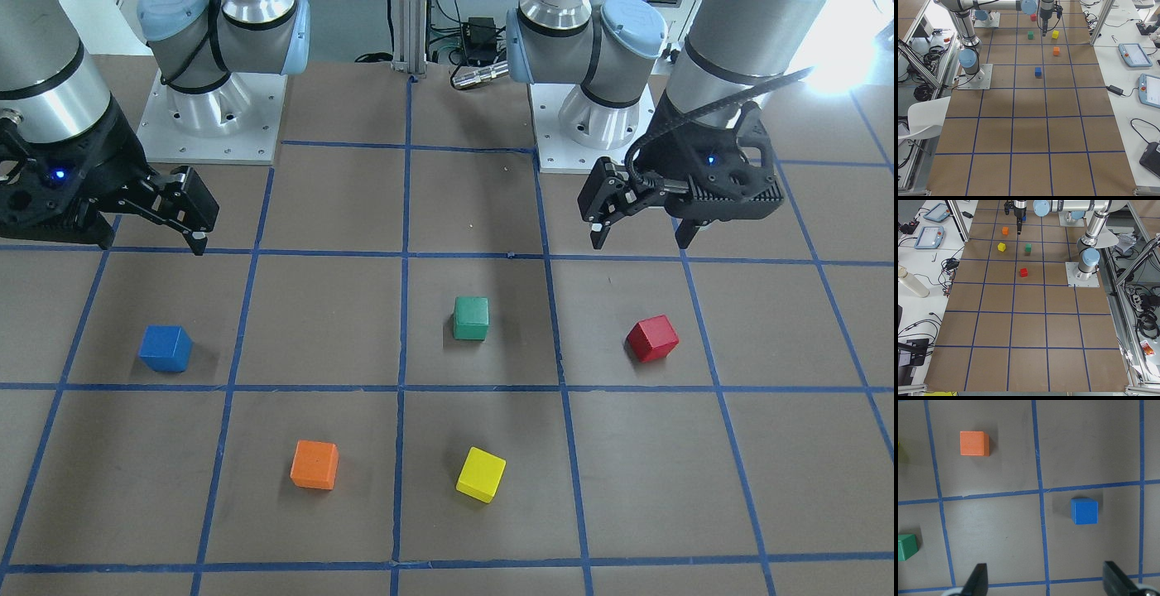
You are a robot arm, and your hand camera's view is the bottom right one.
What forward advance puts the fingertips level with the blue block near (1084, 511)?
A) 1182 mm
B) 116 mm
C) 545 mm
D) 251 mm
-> D) 251 mm
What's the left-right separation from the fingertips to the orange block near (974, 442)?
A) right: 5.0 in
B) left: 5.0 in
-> B) left: 5.0 in
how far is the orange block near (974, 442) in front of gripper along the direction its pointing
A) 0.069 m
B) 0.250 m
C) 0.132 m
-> B) 0.250 m
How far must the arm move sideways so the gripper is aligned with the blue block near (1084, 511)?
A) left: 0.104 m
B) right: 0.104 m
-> B) right: 0.104 m
